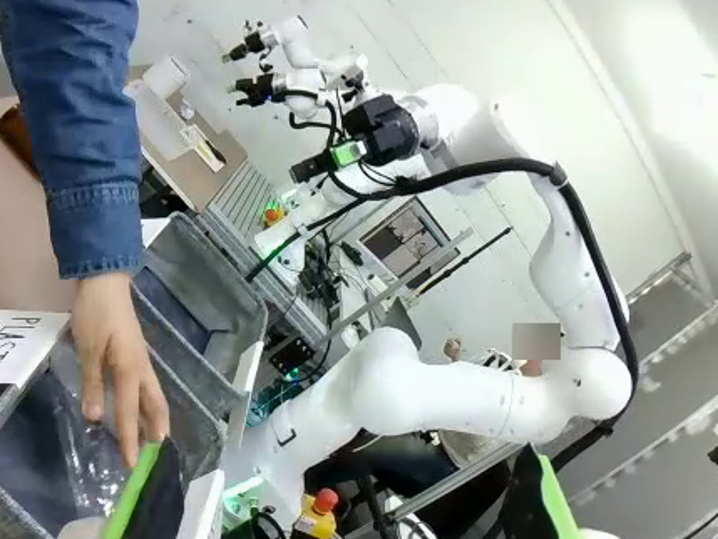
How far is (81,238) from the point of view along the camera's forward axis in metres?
0.480

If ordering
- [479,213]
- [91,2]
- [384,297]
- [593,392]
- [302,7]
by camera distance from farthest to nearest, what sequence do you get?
[479,213], [302,7], [384,297], [593,392], [91,2]

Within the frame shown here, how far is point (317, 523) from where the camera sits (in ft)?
3.409

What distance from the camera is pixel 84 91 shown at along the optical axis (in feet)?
1.527

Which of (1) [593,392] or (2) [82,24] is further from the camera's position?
(1) [593,392]

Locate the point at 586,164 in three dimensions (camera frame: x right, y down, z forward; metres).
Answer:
(1.317, -0.613, 3.319)

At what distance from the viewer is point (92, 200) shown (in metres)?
0.480

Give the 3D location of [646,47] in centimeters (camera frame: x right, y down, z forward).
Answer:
(140.7, -108.4, 259.6)

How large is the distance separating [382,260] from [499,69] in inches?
49.51

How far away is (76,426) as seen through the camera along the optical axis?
563 millimetres

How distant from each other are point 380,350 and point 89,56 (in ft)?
1.998

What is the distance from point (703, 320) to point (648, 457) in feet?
3.114

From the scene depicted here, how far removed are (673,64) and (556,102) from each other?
2.650ft

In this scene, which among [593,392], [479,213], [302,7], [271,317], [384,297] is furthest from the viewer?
[479,213]

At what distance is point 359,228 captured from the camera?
2854 millimetres

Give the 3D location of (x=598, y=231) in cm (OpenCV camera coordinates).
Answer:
(144.6, -24.2, 347.8)

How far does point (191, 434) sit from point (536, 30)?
10.010ft

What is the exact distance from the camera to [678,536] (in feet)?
7.935

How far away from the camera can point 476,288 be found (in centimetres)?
359.3

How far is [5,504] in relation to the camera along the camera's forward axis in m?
0.335

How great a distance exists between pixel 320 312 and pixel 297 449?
1268 mm

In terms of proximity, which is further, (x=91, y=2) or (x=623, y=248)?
(x=623, y=248)
